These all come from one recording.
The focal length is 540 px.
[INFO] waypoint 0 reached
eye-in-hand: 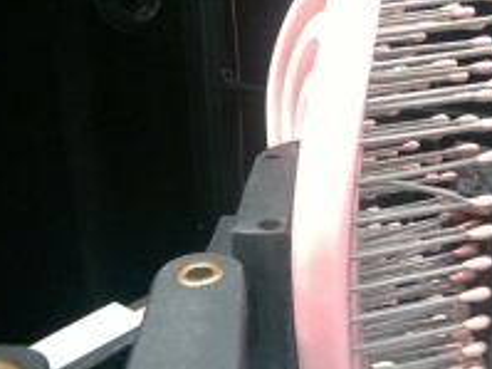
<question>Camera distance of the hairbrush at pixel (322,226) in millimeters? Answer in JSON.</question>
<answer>{"result_mm": 69}</answer>
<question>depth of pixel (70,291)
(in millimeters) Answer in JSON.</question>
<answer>{"result_mm": 1388}</answer>
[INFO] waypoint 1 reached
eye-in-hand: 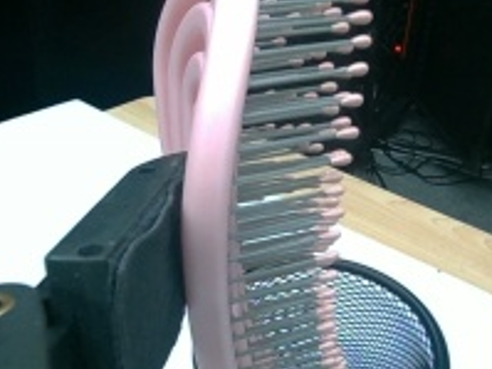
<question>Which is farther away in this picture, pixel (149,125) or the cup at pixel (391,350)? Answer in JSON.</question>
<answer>{"result": "pixel (149,125)"}</answer>
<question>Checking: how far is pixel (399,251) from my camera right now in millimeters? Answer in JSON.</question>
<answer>{"result_mm": 385}</answer>
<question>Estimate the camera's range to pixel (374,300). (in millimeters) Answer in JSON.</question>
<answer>{"result_mm": 222}</answer>
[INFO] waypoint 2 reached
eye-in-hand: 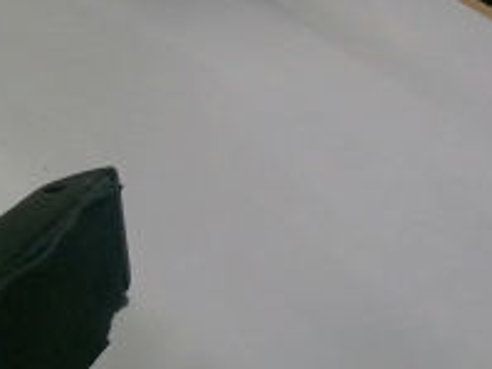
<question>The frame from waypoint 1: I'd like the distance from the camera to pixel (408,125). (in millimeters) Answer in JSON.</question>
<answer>{"result_mm": 2046}</answer>
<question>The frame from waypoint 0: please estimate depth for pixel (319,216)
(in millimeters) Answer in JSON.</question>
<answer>{"result_mm": 70}</answer>
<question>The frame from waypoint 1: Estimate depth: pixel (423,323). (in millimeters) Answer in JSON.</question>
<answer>{"result_mm": 200}</answer>
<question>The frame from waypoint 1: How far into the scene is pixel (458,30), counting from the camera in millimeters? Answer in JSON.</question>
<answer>{"result_mm": 1644}</answer>
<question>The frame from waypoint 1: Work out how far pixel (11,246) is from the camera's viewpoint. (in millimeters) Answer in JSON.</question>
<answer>{"result_mm": 382}</answer>
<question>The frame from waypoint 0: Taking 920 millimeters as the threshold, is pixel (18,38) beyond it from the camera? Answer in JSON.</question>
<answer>{"result": true}</answer>
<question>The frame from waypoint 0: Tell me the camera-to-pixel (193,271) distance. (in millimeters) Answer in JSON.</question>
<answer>{"result_mm": 76}</answer>
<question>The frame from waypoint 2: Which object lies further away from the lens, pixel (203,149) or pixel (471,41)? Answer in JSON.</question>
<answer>{"result": "pixel (471,41)"}</answer>
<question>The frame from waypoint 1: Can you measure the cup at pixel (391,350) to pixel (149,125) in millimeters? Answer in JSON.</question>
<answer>{"result_mm": 401}</answer>
